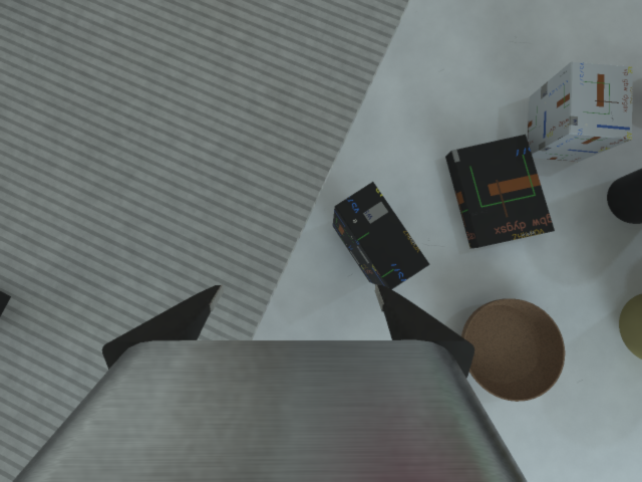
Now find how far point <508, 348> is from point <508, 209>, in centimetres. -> 13.7
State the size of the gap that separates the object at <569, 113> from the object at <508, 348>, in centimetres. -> 15.0
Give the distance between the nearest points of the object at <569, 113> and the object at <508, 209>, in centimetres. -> 0.6
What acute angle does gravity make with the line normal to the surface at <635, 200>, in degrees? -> 82
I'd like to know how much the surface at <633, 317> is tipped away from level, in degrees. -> 85
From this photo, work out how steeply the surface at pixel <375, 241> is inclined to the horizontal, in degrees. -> 0
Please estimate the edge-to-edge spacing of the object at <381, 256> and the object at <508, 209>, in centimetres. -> 7.9
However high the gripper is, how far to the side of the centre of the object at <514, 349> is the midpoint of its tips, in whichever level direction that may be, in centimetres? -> 19.7
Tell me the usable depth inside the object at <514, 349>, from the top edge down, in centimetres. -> 1.8
